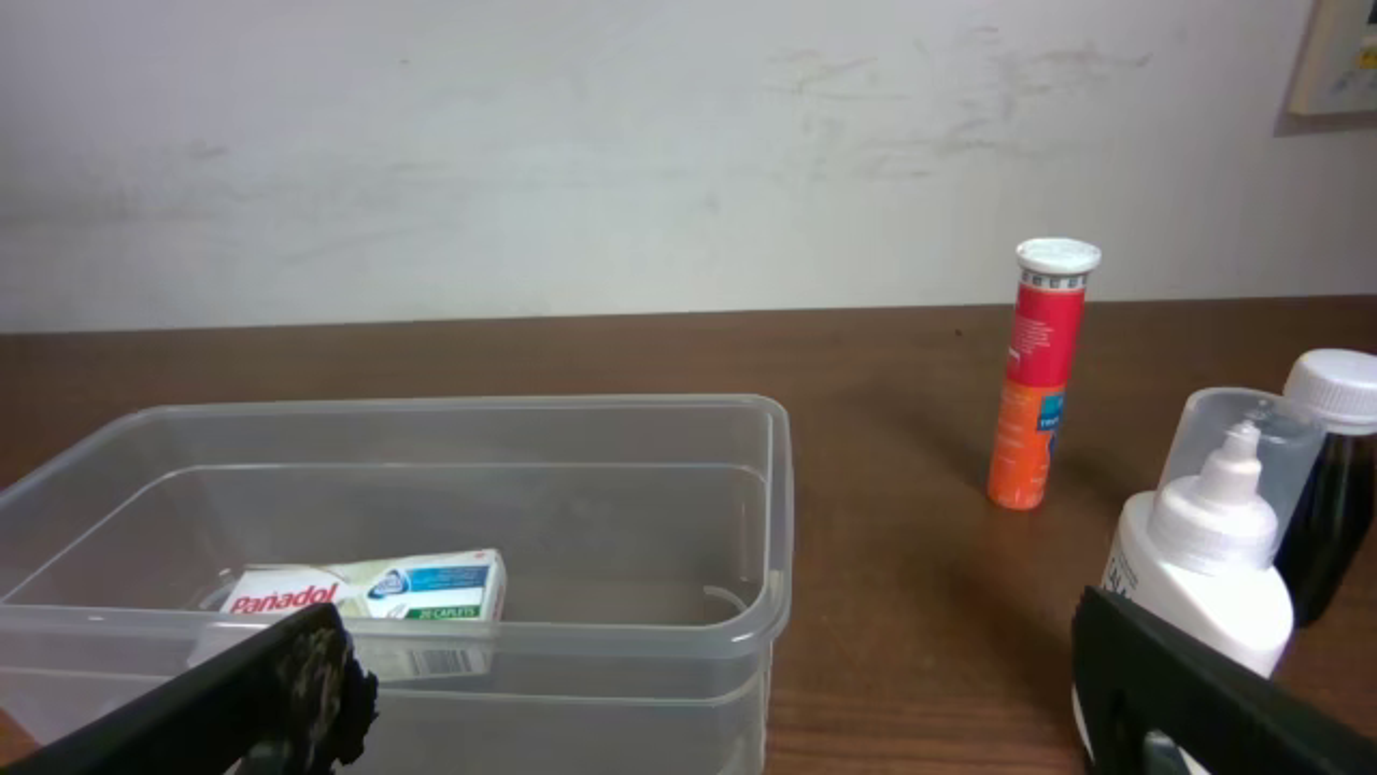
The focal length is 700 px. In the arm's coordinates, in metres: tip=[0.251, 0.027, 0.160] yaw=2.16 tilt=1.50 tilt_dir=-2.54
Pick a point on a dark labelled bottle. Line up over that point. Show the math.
Dark labelled bottle: at (1330, 386)
Spot straight below the gripper: below the picture
Error right in the picture ≈ 0.223 m
Error up in the picture ≈ 0.150 m
Picture right, in the arm's axes = (cos(yaw), sin(yaw)) = (cos(2.16), sin(2.16)) = (-0.556, 0.831)
Picture up, in the arm's axes = (-sin(yaw), cos(yaw)) = (-0.831, -0.556)
Move = error right × picture right + error up × picture up = 0.223 × (-0.556, 0.831) + 0.150 × (-0.831, -0.556) = (-0.249, 0.102) m
Target = tip + move = (0.251, 0.027) + (-0.249, 0.102) = (0.002, 0.129) m
Distance to move = √((-0.249)² + 0.102²) = 0.269 m
Already lined up (within 0.02 m)? 0.269 ≥ 0.02, so no
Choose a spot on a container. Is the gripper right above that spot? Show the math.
Container: at (625, 494)
Spot straight below the gripper: below the picture
Error right in the picture ≈ -0.038 m
Error up in the picture ≈ 0.190 m
Picture right, in the arm's axes = (cos(yaw), sin(yaw)) = (cos(2.16), sin(2.16)) = (-0.556, 0.831)
Picture up, in the arm's axes = (-sin(yaw), cos(yaw)) = (-0.831, -0.556)
Move = error right × picture right + error up × picture up = -0.038 × (-0.556, 0.831) + 0.190 × (-0.831, -0.556) = (-0.137, -0.137) m
Target = tip + move = (0.251, 0.027) + (-0.137, -0.137) = (0.114, -0.110) m
Distance to move = √((-0.137)² + (-0.137)²) = 0.194 m
Lined up (within 0.02 m)? 0.194 ≥ 0.02, so no
